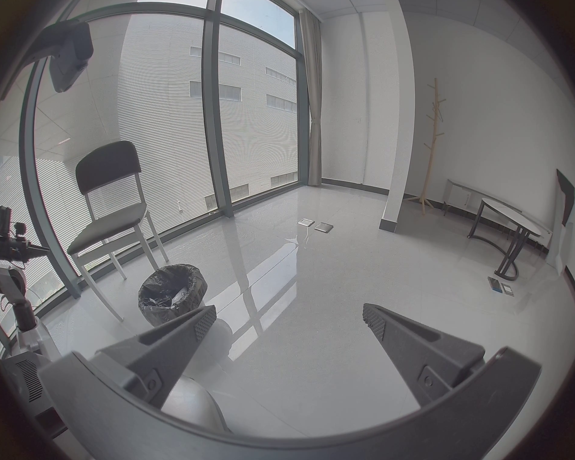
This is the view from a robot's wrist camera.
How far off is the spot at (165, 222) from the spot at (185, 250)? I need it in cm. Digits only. 38.4
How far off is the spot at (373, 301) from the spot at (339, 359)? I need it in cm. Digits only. 32.2
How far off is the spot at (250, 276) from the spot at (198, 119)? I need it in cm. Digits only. 137.9
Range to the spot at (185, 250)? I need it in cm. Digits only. 101.2
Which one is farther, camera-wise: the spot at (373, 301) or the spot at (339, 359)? spot at (373, 301)
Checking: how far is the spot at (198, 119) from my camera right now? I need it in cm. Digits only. 108.0
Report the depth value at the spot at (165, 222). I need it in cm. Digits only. 112.8
